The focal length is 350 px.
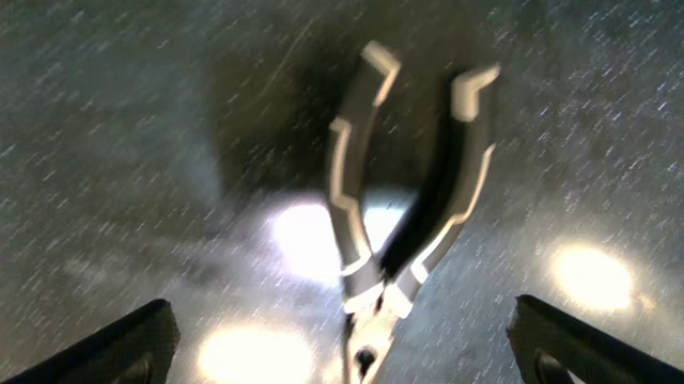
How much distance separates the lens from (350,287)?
0.451ft

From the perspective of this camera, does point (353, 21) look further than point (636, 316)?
No

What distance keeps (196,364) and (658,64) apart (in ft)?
0.728

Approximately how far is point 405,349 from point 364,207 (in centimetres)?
7.6

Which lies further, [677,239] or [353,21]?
[677,239]

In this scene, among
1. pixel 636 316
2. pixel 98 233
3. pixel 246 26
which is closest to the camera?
pixel 246 26

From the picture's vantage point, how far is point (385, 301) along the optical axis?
0.140 m

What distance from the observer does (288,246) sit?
0.461 feet

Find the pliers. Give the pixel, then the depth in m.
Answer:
(370, 283), 0.136 m

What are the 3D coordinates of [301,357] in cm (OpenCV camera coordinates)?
(-1.5, 7.6, 15.9)

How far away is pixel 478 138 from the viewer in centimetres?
11.5

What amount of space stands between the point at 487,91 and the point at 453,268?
2.99 inches

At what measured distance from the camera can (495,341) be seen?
0.541 feet

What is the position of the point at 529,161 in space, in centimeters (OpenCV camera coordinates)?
(7.6, -1.2, 13.5)

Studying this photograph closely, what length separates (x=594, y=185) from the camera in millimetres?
140

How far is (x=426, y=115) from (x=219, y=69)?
7.5cm

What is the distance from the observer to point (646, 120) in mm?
132

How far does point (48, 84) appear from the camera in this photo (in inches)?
4.53
